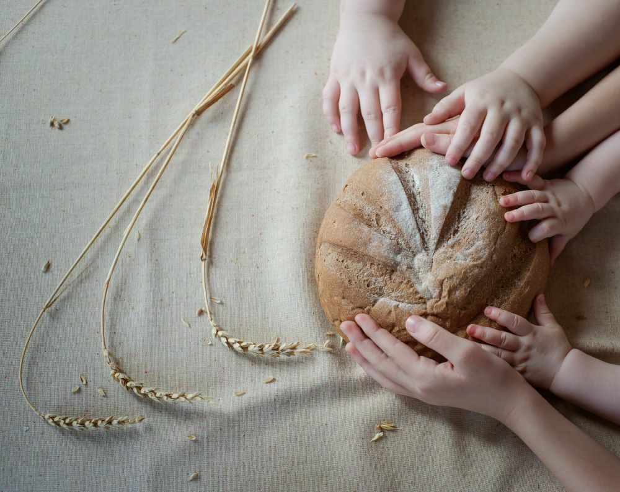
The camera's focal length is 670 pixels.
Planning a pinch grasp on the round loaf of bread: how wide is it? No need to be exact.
about 195mm
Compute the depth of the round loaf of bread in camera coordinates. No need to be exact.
about 565mm
